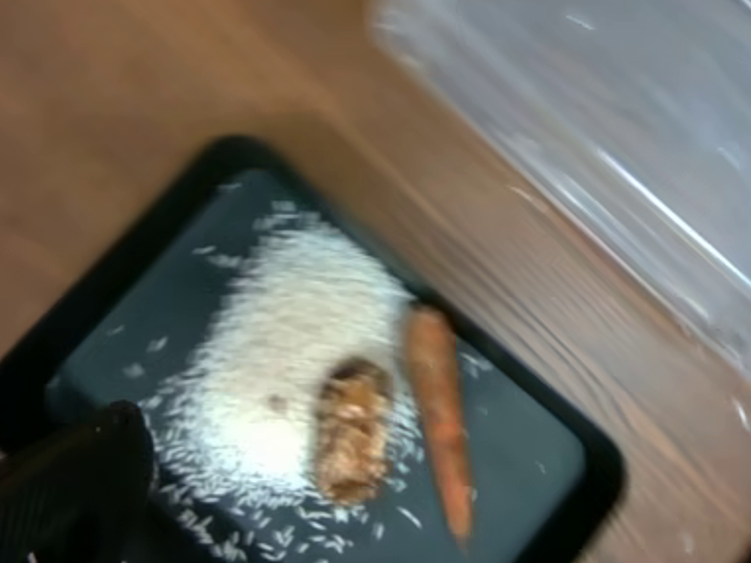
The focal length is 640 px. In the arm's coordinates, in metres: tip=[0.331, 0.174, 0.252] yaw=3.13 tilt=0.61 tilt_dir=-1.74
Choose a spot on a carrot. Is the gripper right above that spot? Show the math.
Carrot: at (431, 365)
Spot straight below the gripper: (405, 344)
Error right in the image ~ 0.013 m
Error up in the image ~ -0.011 m
Image right, in the arm's axes = (cos(yaw), sin(yaw)) = (cos(3.13), sin(3.13)) = (-1.000, 0.012)
Image up, in the arm's axes = (-sin(yaw), cos(yaw)) = (-0.012, -1.000)
Move = error right * image right + error up * image up = 0.013 * (-1.000, 0.012) + (-0.011) * (-0.012, -1.000) = (-0.013, 0.011) m
Goal = tip + move = (0.331, 0.174) + (-0.013, 0.011) = (0.318, 0.185) m
Length of the move = sqrt((-0.013)**2 + 0.011**2) = 0.017 m
Lined up (within 0.02 m)? 0.017 < 0.02, so yes
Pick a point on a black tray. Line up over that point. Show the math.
Black tray: at (545, 459)
Spot straight below the gripper: (405, 344)
Error right in the image ~ 0.077 m
Error up in the image ~ -0.063 m
Image right, in the arm's axes = (cos(yaw), sin(yaw)) = (cos(3.13), sin(3.13)) = (-1.000, 0.012)
Image up, in the arm's axes = (-sin(yaw), cos(yaw)) = (-0.012, -1.000)
Move = error right * image right + error up * image up = 0.077 * (-1.000, 0.012) + (-0.063) * (-0.012, -1.000) = (-0.076, 0.064) m
Goal = tip + move = (0.331, 0.174) + (-0.076, 0.064) = (0.255, 0.238) m
Length of the move = sqrt((-0.076)**2 + 0.064**2) = 0.099 m
Lined up before moving (within 0.02 m)? 0.099 >= 0.02, so no
